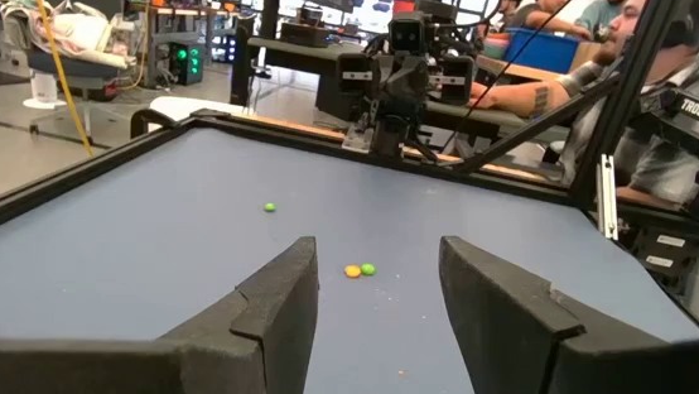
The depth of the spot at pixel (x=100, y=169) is 51.8 cm.
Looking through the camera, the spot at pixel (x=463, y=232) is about 55.9 cm away.
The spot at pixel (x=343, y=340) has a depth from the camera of 33.2 cm.
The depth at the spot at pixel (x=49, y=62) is 261.5 cm.
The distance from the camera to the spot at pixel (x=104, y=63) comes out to 271.9 cm.
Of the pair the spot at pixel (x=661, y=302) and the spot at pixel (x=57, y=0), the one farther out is the spot at pixel (x=57, y=0).
